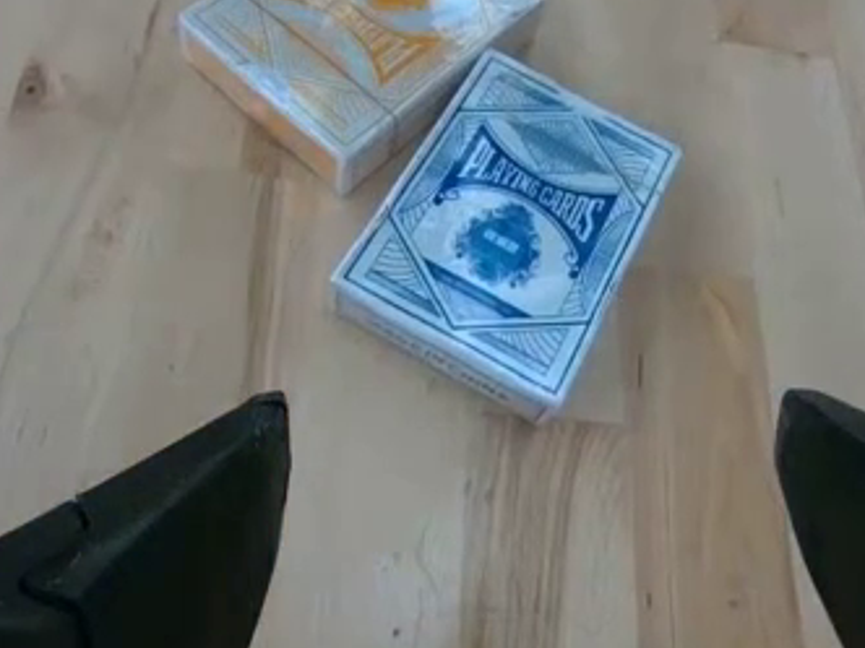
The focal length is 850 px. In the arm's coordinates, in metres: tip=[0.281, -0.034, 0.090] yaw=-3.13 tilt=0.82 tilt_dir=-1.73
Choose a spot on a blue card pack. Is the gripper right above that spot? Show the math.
Blue card pack: pixel (514, 232)
Spot straight below the gripper: (428, 549)
Gap right in the picture ≈ 0.019 m
Gap up in the picture ≈ 0.079 m
Picture right, in the arm's axes = (cos(yaw), sin(yaw)) = (cos(-3.13), sin(-3.13)) = (-1.000, -0.012)
Picture up, in the arm's axes = (-sin(yaw), cos(yaw)) = (0.012, -1.000)
Move = gap right × picture right + gap up × picture up = 0.019 × (-1.000, -0.012) + 0.079 × (0.012, -1.000) = (-0.018, -0.079) m
Target = tip + move = (0.281, -0.034) + (-0.018, -0.079) = (0.263, -0.113) m
Length of the move = √((-0.018)² + (-0.079)²) = 0.081 m
Lined up (within 0.02 m)? 0.081 ≥ 0.02, so no
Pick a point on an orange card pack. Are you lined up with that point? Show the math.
Orange card pack: pixel (360, 24)
Spot straight below the gripper: (428, 549)
Gap right in the picture ≈ -0.026 m
Gap up in the picture ≈ 0.143 m
Picture right, in the arm's axes = (cos(yaw), sin(yaw)) = (cos(-3.13), sin(-3.13)) = (-1.000, -0.012)
Picture up, in the arm's axes = (-sin(yaw), cos(yaw)) = (0.012, -1.000)
Move = gap right × picture right + gap up × picture up = -0.026 × (-1.000, -0.012) + 0.143 × (0.012, -1.000) = (0.028, -0.143) m
Target = tip + move = (0.281, -0.034) + (0.028, -0.143) = (0.309, -0.177) m
Length of the move = √(0.028² + (-0.143)²) = 0.146 m
Lined up (within 0.02 m)? 0.146 ≥ 0.02, so no
